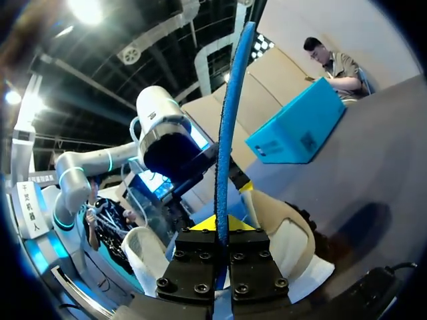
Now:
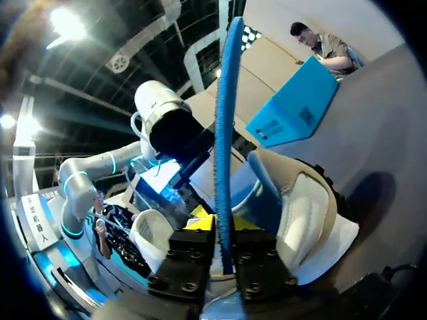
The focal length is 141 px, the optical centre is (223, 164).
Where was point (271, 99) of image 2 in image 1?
[275, 120]
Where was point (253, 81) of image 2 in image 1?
[261, 90]
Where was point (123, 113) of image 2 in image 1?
[127, 106]
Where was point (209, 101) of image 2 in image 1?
[215, 108]
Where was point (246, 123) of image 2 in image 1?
[248, 134]
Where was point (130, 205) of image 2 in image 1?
[123, 200]
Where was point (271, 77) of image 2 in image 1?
[279, 89]
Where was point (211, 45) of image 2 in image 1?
[224, 48]
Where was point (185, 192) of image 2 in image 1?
[175, 212]
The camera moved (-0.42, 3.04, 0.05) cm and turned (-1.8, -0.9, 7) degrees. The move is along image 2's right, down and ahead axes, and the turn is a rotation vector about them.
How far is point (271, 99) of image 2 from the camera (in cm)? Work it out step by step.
In image 1: (275, 120)
Lens distortion: too large to triangulate
Depth ~ 30.8 cm
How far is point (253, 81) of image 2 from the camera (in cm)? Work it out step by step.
In image 1: (261, 90)
Lens distortion: too large to triangulate
Depth ~ 211.4 cm
